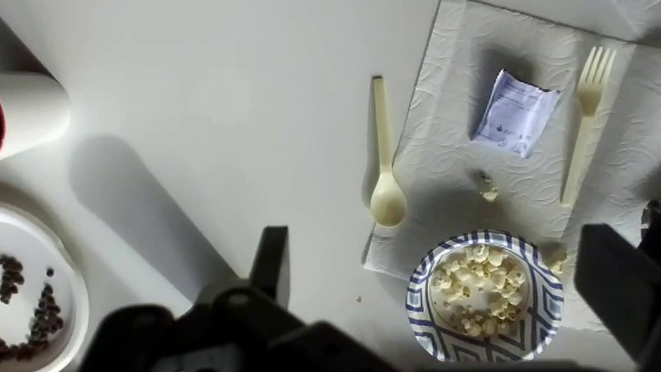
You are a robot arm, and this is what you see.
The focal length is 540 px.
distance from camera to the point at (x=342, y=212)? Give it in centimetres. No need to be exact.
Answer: Roughly 56 cm from the viewpoint.
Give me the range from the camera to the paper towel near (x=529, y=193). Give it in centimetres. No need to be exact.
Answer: Roughly 52 cm from the viewpoint.
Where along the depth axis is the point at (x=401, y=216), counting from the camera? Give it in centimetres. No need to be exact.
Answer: Roughly 54 cm from the viewpoint.
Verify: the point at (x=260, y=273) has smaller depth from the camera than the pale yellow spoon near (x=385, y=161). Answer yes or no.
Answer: Yes.
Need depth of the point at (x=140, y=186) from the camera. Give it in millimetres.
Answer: I'd say 577 mm.
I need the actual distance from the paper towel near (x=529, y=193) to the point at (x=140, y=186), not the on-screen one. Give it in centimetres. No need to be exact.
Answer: Straight line: 40 cm.
